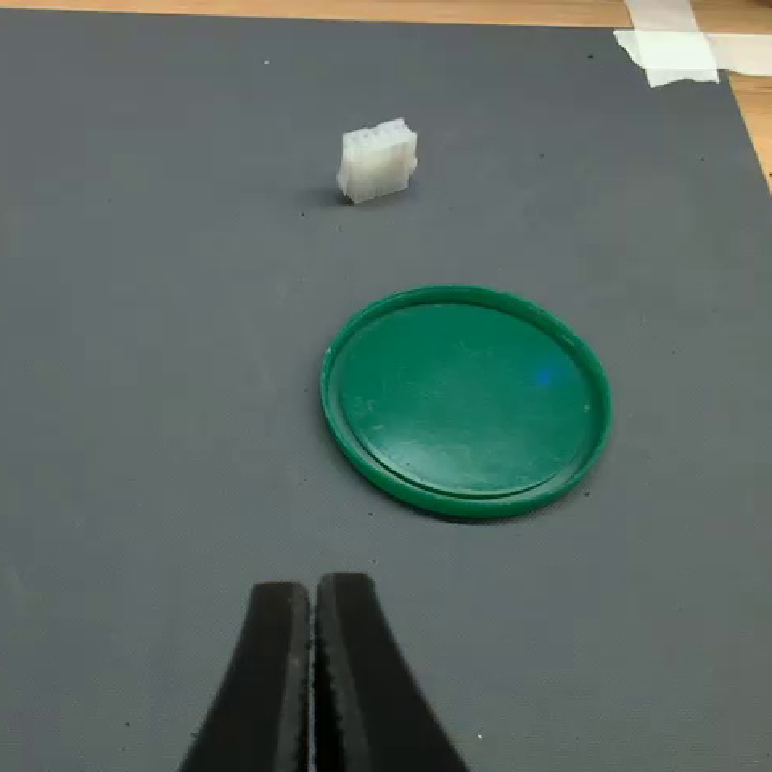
Is the green lid seen at (465, 399) or the small white terminal seen at (377, 163) the nearer one?
green lid
Does the green lid seen at (465, 399) fit in 0.04 metres of space side to side?
No
With the gripper opened to 0.01 metres, will the small white terminal seen at (377, 163) fit between the fingers?
No
